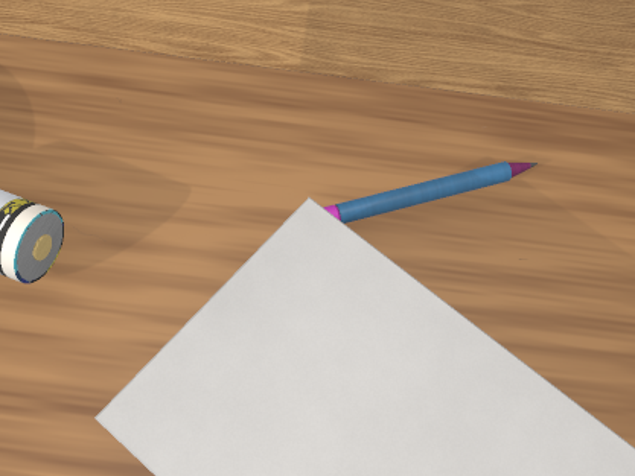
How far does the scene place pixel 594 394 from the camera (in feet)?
0.831

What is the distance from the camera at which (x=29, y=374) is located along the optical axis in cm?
24.5

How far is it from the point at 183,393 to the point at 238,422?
0.021m

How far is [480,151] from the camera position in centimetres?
30.1

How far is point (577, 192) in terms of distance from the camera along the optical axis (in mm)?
294

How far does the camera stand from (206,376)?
201 mm

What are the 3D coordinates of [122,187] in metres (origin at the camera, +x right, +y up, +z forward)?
(-0.091, 0.023, 0.283)

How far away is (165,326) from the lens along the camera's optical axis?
256mm

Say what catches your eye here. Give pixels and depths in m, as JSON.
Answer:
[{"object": "box", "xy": [375, 447], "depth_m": 0.194}, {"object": "pen", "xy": [427, 190], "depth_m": 0.279}]

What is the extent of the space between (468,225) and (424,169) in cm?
3.5

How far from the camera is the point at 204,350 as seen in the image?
20.5 centimetres

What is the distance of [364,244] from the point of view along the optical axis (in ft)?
0.738

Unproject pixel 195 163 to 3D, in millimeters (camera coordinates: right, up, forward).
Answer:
(-58, 35, 290)
